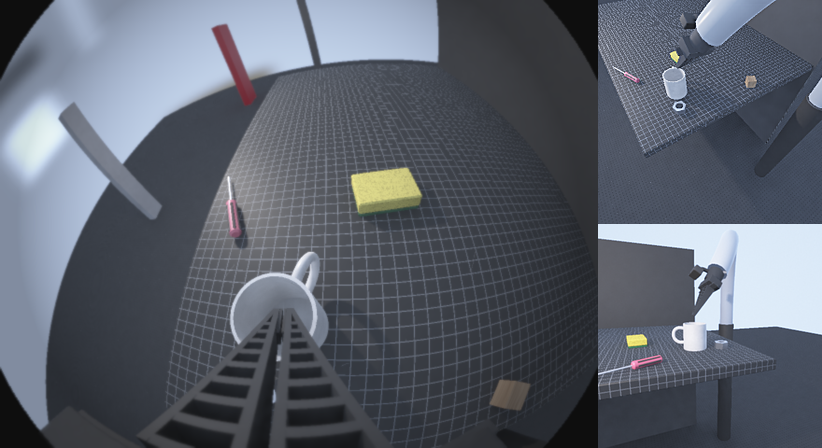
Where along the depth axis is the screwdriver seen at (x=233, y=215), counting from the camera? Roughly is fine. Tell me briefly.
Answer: The screwdriver seen at (x=233, y=215) sits about 12 inches away.
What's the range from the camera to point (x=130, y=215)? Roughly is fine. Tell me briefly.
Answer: Somewhere near 73 inches.
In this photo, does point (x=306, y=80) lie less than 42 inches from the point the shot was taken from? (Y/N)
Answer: Y
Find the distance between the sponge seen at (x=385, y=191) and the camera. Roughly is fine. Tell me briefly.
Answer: I'd estimate 10 inches.
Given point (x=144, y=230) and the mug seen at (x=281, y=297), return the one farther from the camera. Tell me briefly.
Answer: I'd go with point (x=144, y=230).
